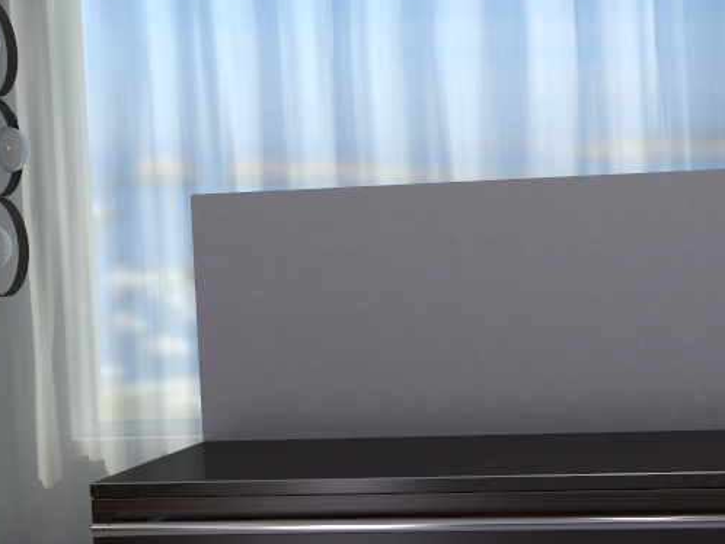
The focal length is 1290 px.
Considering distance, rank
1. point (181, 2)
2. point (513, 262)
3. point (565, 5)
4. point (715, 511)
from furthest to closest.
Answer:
point (181, 2)
point (565, 5)
point (513, 262)
point (715, 511)

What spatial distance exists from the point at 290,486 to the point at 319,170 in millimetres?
3595

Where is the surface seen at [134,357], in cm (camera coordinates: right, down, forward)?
(-95, 36, 556)

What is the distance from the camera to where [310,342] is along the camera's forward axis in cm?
233

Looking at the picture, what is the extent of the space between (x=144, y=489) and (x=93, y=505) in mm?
82

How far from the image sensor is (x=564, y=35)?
5.12 metres

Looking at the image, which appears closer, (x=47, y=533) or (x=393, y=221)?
(x=393, y=221)

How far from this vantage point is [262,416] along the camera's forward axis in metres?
2.35

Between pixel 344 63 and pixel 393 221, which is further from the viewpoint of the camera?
pixel 344 63

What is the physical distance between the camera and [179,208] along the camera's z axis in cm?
546

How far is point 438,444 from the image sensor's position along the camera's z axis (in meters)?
2.15

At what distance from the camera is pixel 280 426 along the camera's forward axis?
2338 millimetres

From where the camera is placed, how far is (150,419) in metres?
5.56

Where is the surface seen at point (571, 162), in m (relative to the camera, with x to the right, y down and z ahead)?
(0.83, -0.44, 5.11)

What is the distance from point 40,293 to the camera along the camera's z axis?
5616 mm

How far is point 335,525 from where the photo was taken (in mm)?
1777

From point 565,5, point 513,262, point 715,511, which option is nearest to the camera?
point 715,511

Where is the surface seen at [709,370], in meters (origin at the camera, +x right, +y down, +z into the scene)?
(0.59, 0.17, 2.17)

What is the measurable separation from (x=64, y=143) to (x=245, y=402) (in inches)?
139

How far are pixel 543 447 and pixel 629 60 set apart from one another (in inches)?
130

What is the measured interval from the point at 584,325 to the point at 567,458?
37cm

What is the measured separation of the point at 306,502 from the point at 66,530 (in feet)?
13.2

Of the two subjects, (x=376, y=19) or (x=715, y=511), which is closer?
(x=715, y=511)
